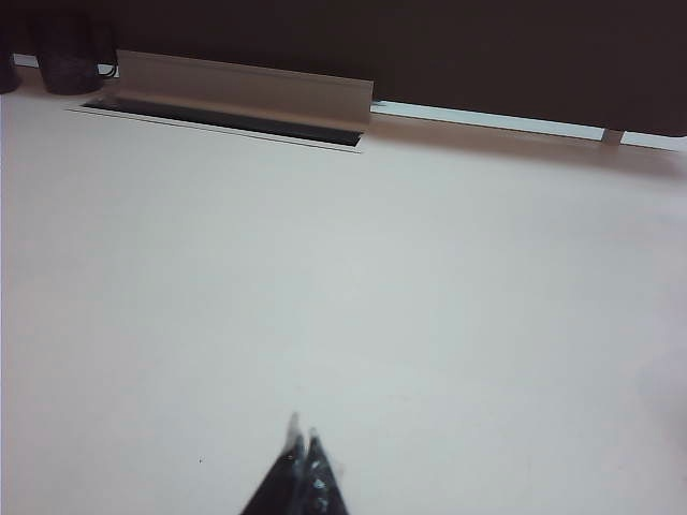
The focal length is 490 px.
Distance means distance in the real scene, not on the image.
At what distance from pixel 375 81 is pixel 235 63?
19.1 centimetres

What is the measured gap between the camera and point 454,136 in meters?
0.641

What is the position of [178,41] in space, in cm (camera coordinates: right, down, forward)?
(-24.2, -30.5, 69.6)

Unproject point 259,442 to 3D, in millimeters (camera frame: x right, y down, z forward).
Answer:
(-45, 94, 246)

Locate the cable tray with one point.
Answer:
(242, 94)

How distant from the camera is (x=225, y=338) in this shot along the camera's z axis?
305mm

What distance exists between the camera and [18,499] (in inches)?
8.38

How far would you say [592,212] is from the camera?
1.588 feet

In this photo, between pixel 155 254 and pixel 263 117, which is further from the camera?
pixel 263 117

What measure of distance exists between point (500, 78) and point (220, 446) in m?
0.571

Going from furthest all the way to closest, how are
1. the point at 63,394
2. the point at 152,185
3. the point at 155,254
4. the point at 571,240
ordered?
the point at 152,185, the point at 571,240, the point at 155,254, the point at 63,394

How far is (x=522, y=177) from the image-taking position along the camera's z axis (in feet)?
1.786

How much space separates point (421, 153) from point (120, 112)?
389mm

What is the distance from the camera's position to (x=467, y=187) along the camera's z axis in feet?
1.691

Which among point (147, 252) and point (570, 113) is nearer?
point (147, 252)

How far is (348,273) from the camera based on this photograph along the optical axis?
14.65 inches

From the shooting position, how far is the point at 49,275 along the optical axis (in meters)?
0.345

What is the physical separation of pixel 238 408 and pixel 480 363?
0.481 feet
